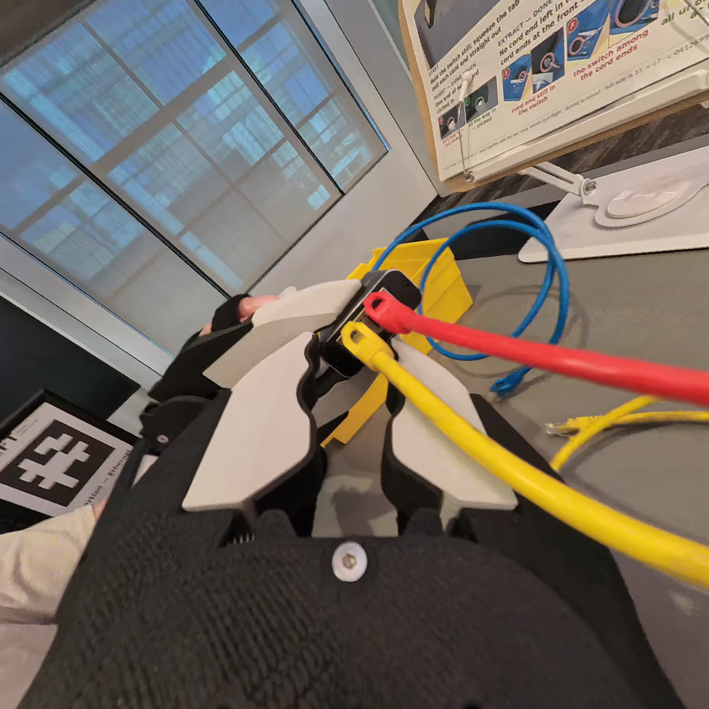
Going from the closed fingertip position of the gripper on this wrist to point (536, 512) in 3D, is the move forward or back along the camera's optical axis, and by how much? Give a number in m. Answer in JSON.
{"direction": "back", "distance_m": 0.083}

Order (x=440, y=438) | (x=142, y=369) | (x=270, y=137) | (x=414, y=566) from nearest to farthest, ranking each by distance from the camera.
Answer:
(x=414, y=566)
(x=440, y=438)
(x=142, y=369)
(x=270, y=137)

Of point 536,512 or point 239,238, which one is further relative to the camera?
point 239,238

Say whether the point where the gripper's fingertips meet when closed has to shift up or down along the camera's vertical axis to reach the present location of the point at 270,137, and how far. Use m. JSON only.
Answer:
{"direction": "up", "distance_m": 1.958}

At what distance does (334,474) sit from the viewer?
0.373 m

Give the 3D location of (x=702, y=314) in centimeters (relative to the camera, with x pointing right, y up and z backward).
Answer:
(26.2, 3.0, -22.4)

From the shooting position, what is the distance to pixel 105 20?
2116mm

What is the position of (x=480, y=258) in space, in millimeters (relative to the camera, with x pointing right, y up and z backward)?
(206, 156, -485)

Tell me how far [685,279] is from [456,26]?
31.6 cm

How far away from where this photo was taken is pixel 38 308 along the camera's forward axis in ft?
7.124

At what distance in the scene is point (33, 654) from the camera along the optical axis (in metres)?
0.253

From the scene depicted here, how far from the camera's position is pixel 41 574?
0.932ft

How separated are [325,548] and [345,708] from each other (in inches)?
0.73

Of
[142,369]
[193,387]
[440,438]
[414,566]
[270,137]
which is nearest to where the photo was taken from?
[414,566]

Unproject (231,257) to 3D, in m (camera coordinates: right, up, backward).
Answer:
(-1.123, 0.890, -2.721)

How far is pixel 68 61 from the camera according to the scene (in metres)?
2.076

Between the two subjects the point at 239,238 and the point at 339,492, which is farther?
the point at 239,238

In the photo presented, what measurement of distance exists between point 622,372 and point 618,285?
316 millimetres

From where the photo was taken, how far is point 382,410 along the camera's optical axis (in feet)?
1.289

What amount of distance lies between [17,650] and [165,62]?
135.40 inches

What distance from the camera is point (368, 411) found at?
1.289 ft

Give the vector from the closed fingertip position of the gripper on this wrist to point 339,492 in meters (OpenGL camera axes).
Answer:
(-0.016, -0.168, -0.201)

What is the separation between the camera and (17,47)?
1.930m

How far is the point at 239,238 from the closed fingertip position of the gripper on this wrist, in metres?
2.976

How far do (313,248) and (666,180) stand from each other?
9.380ft

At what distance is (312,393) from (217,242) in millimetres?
2993

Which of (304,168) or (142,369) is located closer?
(142,369)
